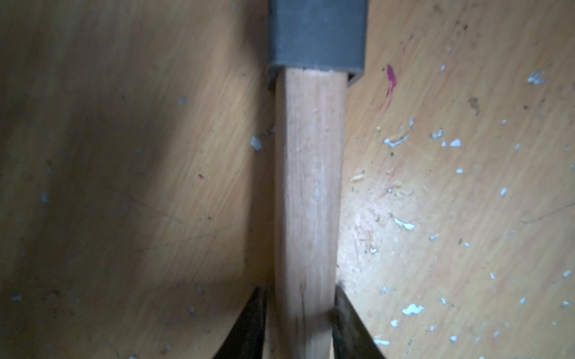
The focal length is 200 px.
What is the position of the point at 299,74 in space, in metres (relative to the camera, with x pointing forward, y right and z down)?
(0.069, 0.003, -0.034)

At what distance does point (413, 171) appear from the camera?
0.10 m

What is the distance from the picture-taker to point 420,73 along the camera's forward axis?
90mm

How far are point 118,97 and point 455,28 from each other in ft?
0.48

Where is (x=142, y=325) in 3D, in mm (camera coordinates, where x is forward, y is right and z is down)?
(95, -71, 64)

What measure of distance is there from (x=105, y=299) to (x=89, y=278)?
1.1 cm

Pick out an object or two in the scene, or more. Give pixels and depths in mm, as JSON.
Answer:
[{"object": "small hoe", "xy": [311, 186], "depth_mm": 74}]

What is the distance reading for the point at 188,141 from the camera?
0.09 metres

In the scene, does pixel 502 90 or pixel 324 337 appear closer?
pixel 324 337

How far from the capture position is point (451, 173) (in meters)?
0.10

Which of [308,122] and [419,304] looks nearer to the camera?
[308,122]

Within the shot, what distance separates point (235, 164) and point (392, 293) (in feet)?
0.33

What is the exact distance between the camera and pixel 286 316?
0.08 m

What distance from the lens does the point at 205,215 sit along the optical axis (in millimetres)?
90

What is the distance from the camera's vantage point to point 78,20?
0.249ft

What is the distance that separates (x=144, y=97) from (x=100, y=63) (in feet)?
0.06

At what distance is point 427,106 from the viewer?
0.09 m

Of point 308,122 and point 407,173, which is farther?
point 407,173
